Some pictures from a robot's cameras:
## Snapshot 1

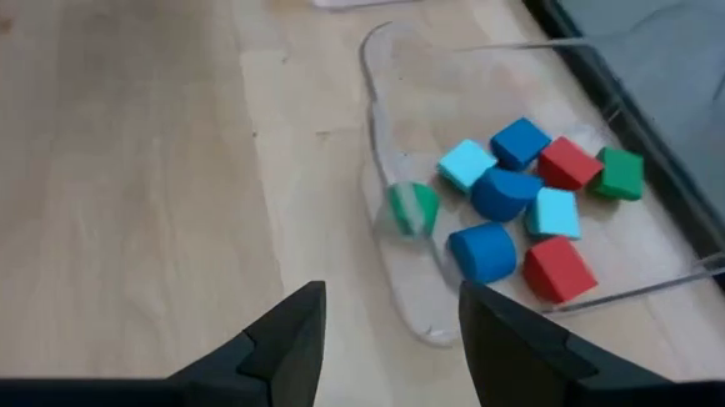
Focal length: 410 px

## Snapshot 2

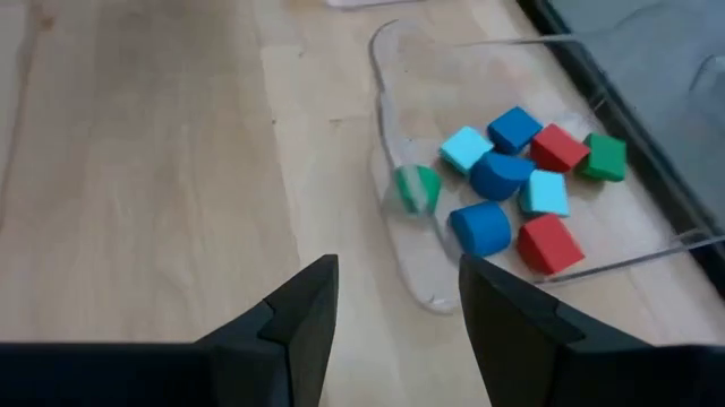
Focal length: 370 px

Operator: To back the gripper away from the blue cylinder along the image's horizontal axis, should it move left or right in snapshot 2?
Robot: left
